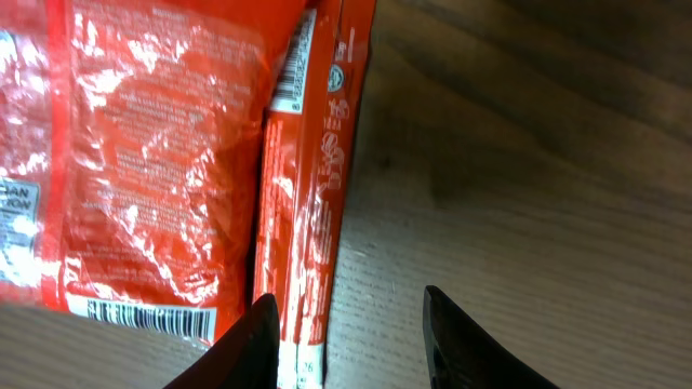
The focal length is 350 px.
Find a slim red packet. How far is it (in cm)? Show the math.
Pixel: (311, 195)
Edges: (260, 185), (344, 196)
Span in the image = sqrt((344 - 260)^2 + (196 - 185)^2) = 85 px
Real span: about 2.7 cm
Distance = focal length * real span / span in the image = 350 * 2.7 / 85 = 11.1 cm
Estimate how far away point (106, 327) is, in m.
0.147
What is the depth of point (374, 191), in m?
0.125
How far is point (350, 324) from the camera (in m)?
0.137
